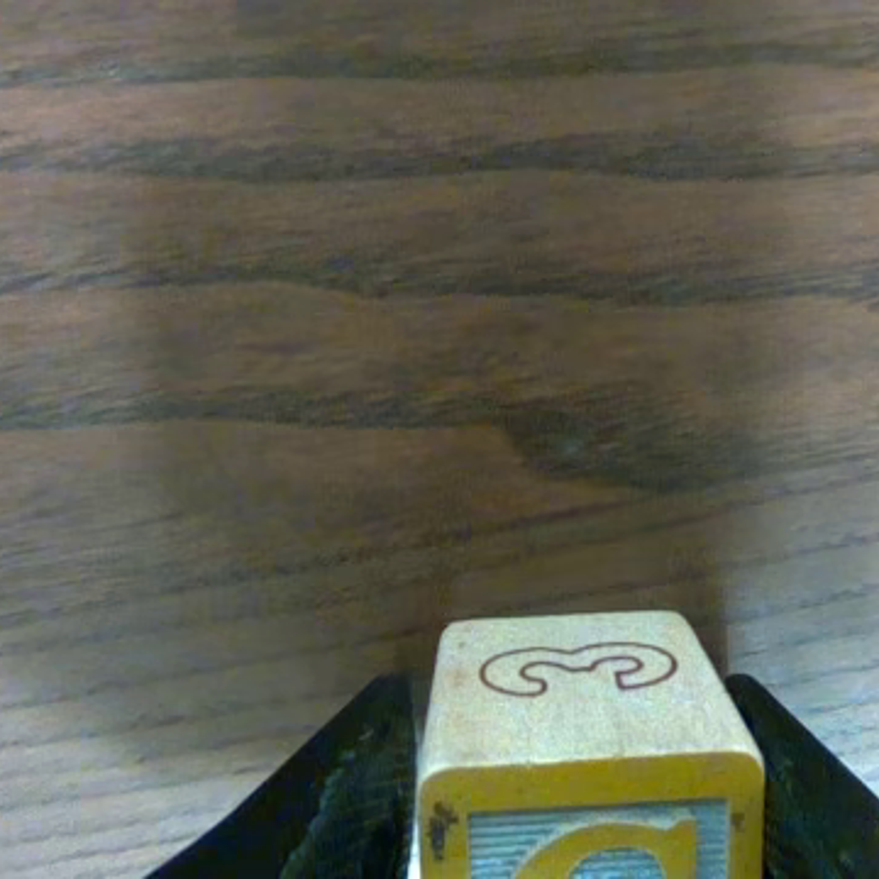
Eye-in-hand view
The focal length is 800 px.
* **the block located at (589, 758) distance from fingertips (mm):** 27
